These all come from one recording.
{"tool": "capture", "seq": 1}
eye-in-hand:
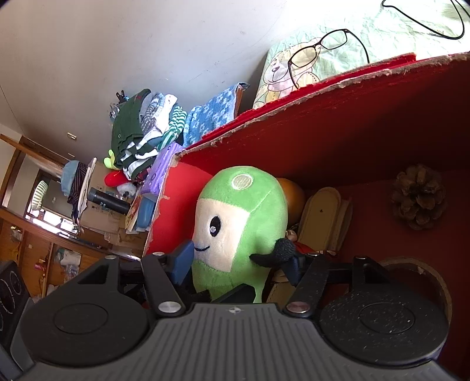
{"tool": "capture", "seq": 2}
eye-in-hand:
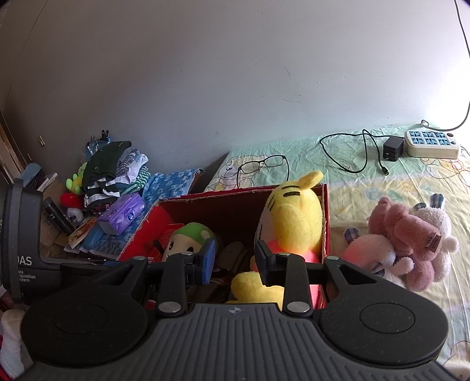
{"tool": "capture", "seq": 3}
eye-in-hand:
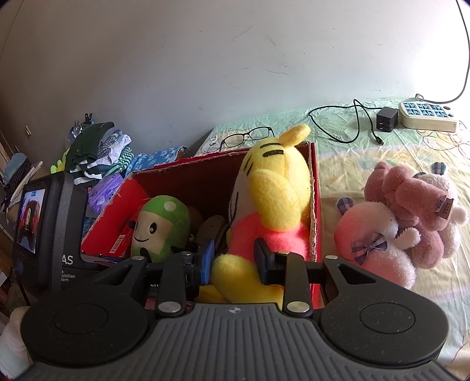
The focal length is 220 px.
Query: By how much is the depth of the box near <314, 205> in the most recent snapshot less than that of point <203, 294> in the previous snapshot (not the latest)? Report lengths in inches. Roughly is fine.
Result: 5 inches
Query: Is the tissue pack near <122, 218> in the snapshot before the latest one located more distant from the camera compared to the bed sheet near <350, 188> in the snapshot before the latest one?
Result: yes
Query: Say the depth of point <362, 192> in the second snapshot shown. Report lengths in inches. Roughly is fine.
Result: about 16 inches
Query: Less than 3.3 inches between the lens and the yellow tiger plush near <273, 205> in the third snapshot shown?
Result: no
